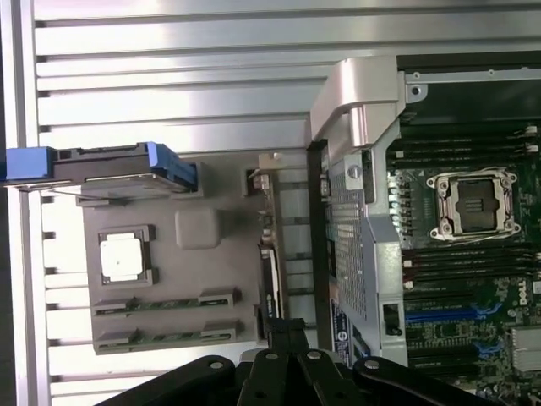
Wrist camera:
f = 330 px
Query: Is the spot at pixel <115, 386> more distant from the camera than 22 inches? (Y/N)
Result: N
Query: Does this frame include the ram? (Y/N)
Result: Y
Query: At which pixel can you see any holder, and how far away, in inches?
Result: <169, 279>, 14.3 inches
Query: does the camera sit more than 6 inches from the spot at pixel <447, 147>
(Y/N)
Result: Y
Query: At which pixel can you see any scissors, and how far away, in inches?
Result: I don't see any scissors in this image.
